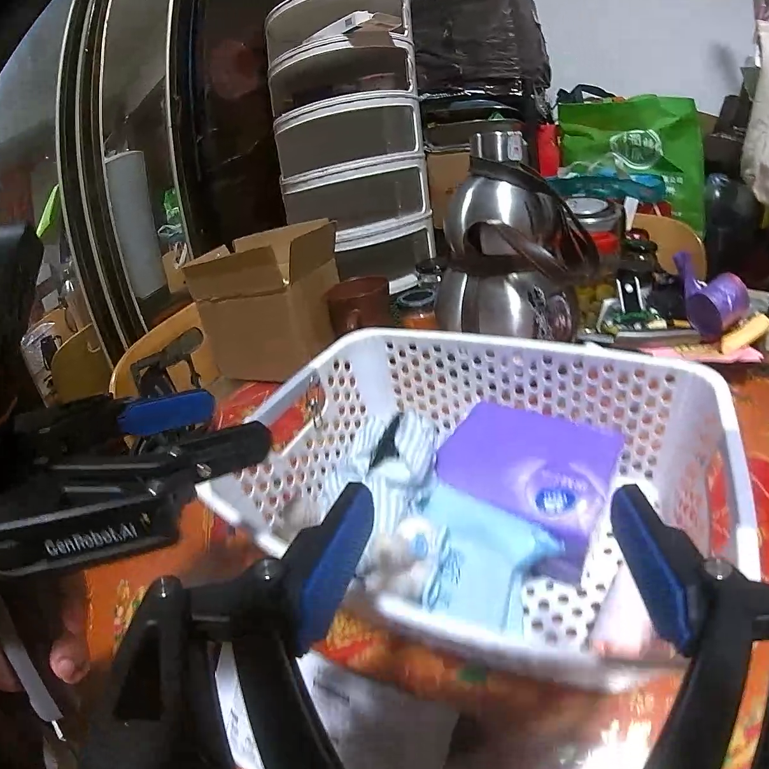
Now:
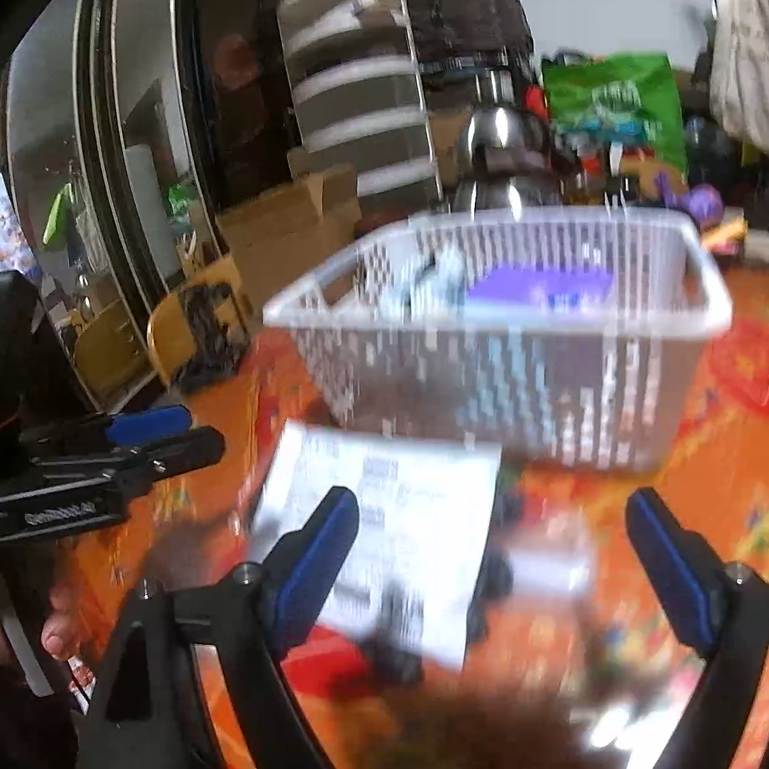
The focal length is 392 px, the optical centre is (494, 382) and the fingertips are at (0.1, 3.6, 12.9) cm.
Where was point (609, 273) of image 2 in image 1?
[617, 430]
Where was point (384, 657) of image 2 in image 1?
out of view
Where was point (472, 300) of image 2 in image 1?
[445, 476]
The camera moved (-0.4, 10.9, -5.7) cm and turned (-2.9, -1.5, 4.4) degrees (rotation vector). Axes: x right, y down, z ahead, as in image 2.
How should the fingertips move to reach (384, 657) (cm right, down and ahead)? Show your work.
Same point in image 1: out of view, so can't triangulate
Depth by eye ≈ 15.7 cm
Right of the camera ≈ -5.6 cm
Down from the camera ≈ 13.9 cm
Offset = (right, down, depth) - fingertips = (-5.6, 13.9, 15.7) - (0.1, 3.6, 12.9) = (-5.7, 10.3, 2.8) cm
Between the fingers? no
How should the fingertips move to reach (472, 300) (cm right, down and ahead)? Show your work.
Same point in image 1: (445, 476)
Lens distortion: small
Without the rotation = (445, 476) rotated by (2.9, 1.5, -4.4) degrees = (462, 458)
Parallax in y = 458 - 300 = 158 px
Pixels from centre = 458 - 382 = 76 px
Depth = (focal length × move down - pixels from centre × move ahead) / parallax = (392 × 10.9 - 76 × (-5.7)) / 158 = (4272.8 - (-433.2)) / 158 = 4706 / 158 = 29.8 cm
Right of the camera = (x - centre x) × depth / focal length = (472 - 494) × 29.8 / 392 = -1.7 cm
Down from the camera = (y - centre y) × depth / focal length = (300 - 382) × 29.8 / 392 = -6.2 cm
Offset = (right, down, depth) - fingertips = (-1.7, -6.2, 29.8) - (0.1, 3.6, 12.9) = (-1.8, -9.8, 16.9) cm
Between the fingers? no
